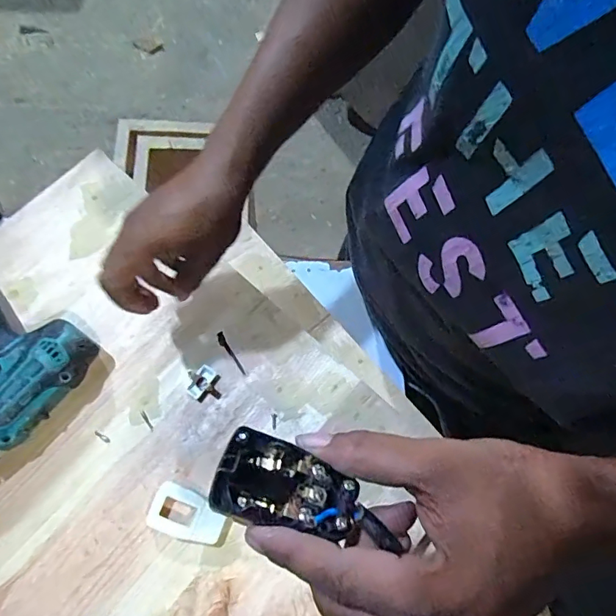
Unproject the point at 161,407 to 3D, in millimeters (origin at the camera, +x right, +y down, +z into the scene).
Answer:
(-139, 95, 453)

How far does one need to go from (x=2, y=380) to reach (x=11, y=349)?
28mm

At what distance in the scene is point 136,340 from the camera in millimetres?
471

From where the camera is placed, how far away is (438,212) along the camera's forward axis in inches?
11.49

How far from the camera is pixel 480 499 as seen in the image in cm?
17.8

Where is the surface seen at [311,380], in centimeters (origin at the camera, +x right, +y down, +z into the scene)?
(0.4, 7.2, 47.1)

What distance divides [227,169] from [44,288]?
26.8 cm

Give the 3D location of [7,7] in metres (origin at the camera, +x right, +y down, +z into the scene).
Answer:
(-1.131, -1.131, 1.792)

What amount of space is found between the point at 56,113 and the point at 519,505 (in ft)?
5.936

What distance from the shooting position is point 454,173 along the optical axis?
0.897 feet

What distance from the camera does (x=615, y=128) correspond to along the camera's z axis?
0.176m

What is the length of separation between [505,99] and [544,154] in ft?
0.101

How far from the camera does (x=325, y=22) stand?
32.4cm

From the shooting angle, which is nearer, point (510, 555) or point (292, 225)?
point (510, 555)

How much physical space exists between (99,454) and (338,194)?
1.226 m

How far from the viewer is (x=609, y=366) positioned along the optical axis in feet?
0.767

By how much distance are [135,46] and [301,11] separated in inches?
67.19

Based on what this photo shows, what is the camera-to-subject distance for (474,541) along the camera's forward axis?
0.548 ft

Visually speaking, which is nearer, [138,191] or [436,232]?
[436,232]

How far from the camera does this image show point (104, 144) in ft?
5.128

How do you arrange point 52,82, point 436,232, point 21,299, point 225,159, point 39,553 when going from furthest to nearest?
point 52,82 → point 21,299 → point 39,553 → point 225,159 → point 436,232

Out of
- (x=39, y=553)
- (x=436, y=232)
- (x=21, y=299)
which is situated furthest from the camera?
(x=21, y=299)
